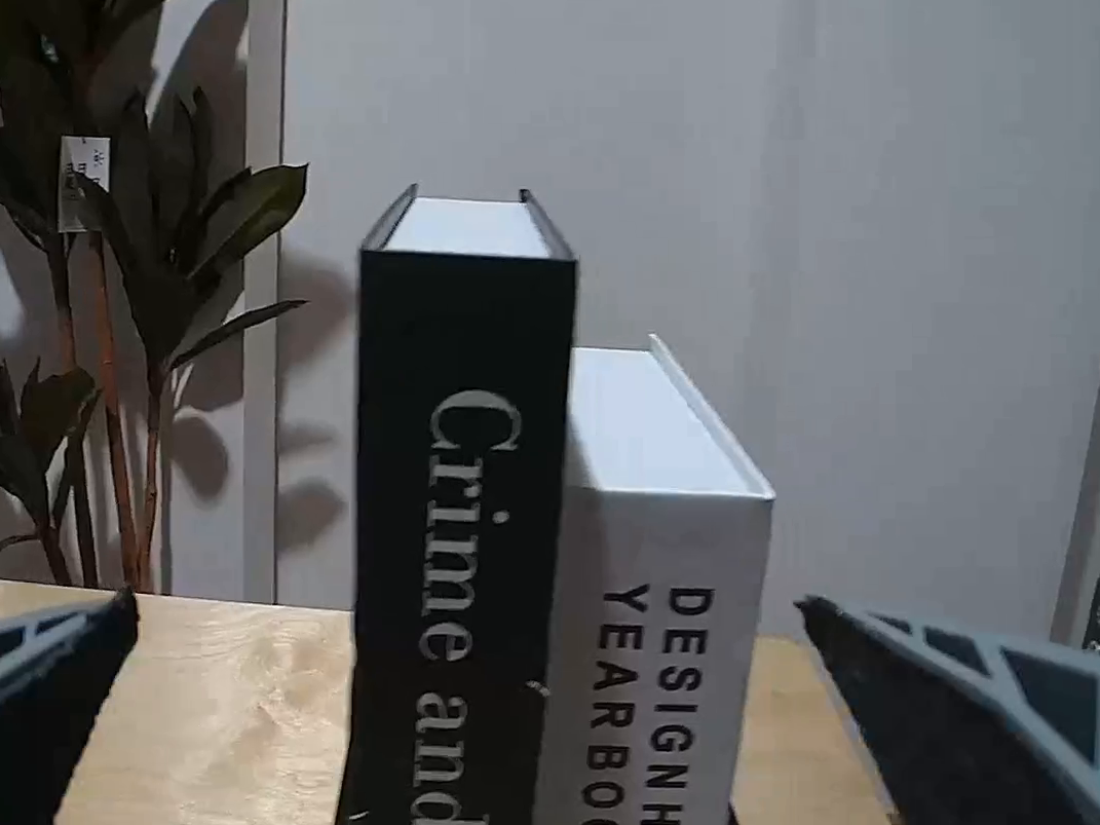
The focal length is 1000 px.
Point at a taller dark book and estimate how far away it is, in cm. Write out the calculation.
Location: (459, 729)
Opposite edges: (350, 717), (542, 727)
Apparent size = √((542 - 350)² + (727 - 717)²) = 192 px
Real size ≈ 3.9 cm
Distance from the camera = focal length × real size / apparent size = 1000 × 3.9 / 192 = 20.3 cm
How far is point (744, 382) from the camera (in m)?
1.652
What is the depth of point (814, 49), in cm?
136.8
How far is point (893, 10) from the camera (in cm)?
135.2
